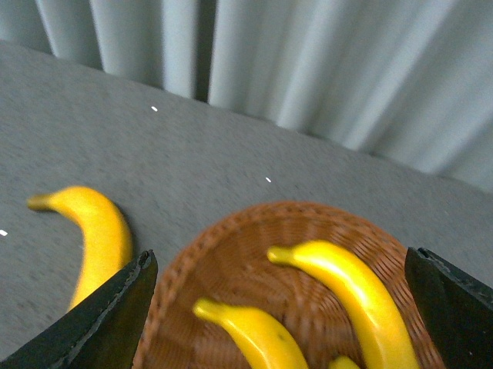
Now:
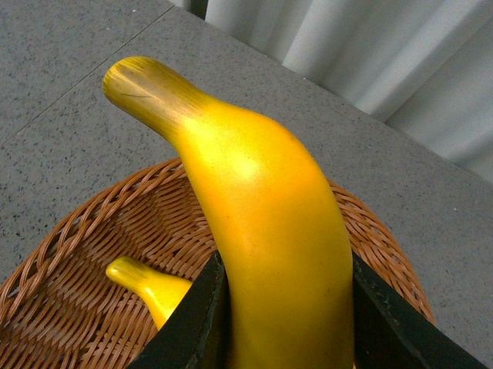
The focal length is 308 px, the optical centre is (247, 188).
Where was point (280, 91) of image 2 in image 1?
[281, 147]
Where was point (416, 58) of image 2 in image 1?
[382, 103]
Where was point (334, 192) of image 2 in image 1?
[347, 219]
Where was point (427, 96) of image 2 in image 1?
[398, 127]
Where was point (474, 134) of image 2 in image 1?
[445, 149]
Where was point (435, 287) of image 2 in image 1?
hidden
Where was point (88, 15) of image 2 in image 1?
[120, 119]
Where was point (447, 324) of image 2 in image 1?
hidden
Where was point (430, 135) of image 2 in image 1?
[410, 157]
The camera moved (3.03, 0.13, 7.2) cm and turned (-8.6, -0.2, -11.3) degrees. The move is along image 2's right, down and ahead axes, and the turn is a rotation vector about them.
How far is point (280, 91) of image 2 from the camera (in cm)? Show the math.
In image 1: (281, 147)
Lens distortion: small
Corrected for the turn = (281, 147) rotated by (8.6, 0.2, 11.3) degrees = (295, 107)
Disparity in y = 107 - 91 = 16 px
Pixels from centre = 107 - 188 = -81 px
Depth = (focal length * move down - pixels from centre * move ahead) / disparity = (308 * 0.13 - (-81) * 7.2) / 16 = (40.04 - (-583.2)) / 16 = 623.24 / 16 = 39.0 cm
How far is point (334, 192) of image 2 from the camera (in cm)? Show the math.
In image 1: (347, 219)
Lens distortion: small
Corrected for the turn = (347, 219) rotated by (8.6, 0.2, 11.3) degrees = (344, 192)
Disparity in x = 344 - 334 = 10 px
Pixels from centre = 344 - 247 = 97 px
Depth = (focal length * move right - pixels from centre * move ahead) / disparity = (308 * 3.03 - 97 * 7.2) / 10 = (933.24 - 698.4) / 10 = 234.84 / 10 = 23.5 cm
